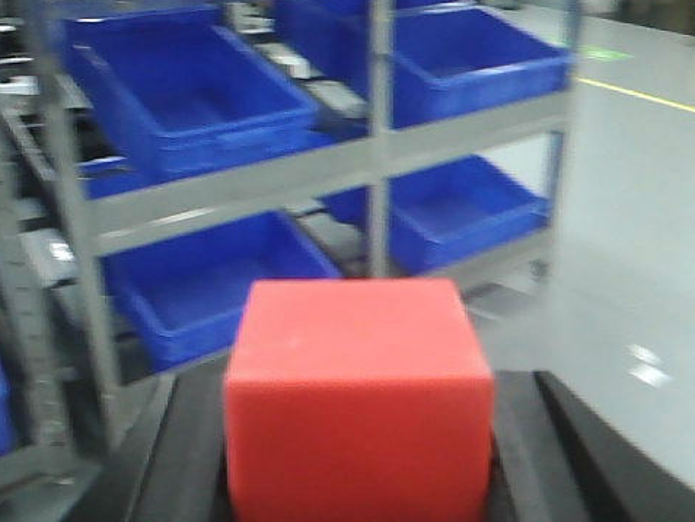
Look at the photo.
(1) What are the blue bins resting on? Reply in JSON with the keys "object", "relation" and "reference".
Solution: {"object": "blue bins", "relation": "on", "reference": "grey metal rack"}
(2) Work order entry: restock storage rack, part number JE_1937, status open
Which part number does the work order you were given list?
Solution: The work order lists part number JE_1937.
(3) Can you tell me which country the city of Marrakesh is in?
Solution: Marrakesh is in Morocco.
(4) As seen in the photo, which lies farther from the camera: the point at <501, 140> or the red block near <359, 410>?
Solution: point at <501, 140>
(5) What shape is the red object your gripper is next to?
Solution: A rectangular block
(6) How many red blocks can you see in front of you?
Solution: Just one
